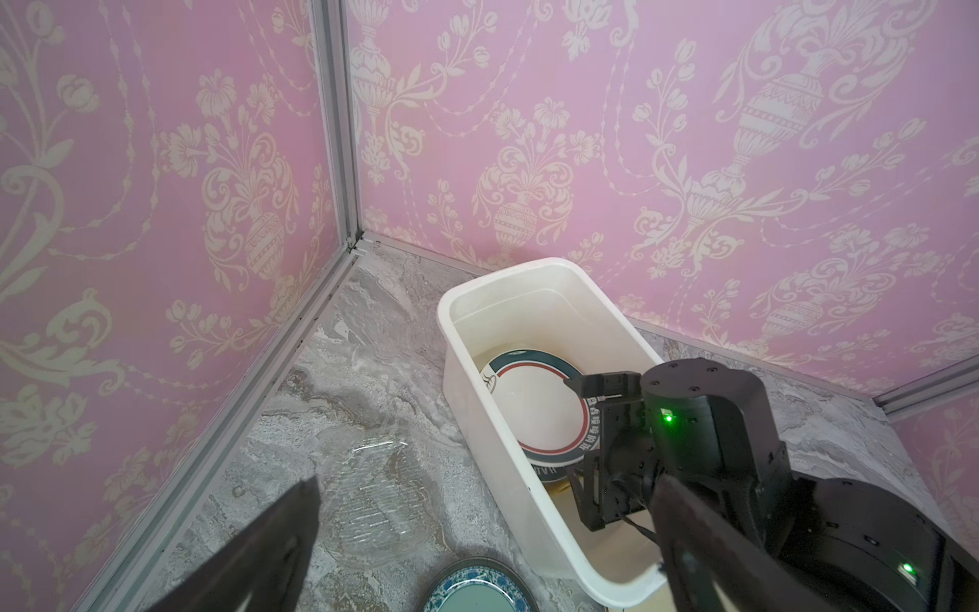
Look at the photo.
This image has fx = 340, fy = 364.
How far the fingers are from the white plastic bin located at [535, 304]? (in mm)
448
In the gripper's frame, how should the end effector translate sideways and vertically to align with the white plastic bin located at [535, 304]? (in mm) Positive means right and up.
[83, -157]
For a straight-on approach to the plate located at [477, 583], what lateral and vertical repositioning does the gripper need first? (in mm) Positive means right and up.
[-6, -361]
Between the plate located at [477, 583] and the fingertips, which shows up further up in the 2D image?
The fingertips
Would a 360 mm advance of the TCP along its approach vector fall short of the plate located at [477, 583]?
No
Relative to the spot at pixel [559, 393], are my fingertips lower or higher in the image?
Lower
